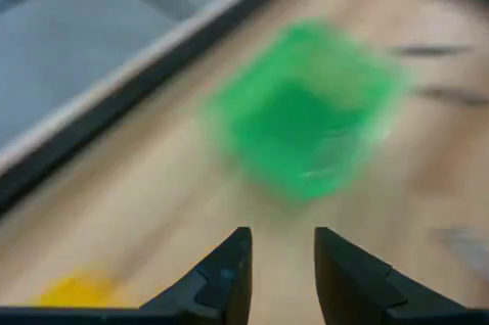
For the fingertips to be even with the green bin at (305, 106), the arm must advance 24.5 cm.
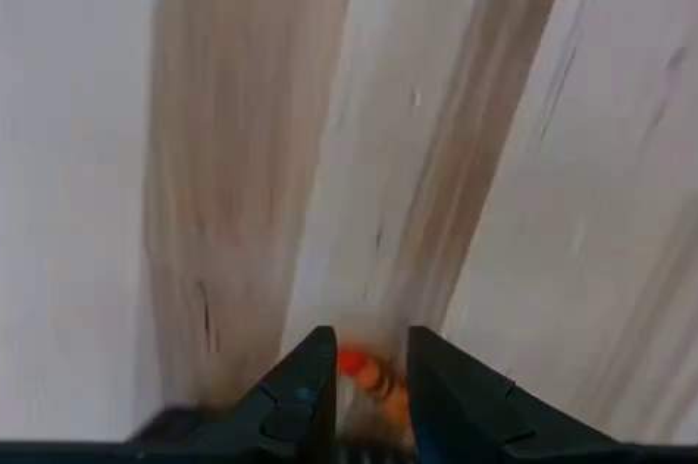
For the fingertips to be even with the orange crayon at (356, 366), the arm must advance 2.3 cm.
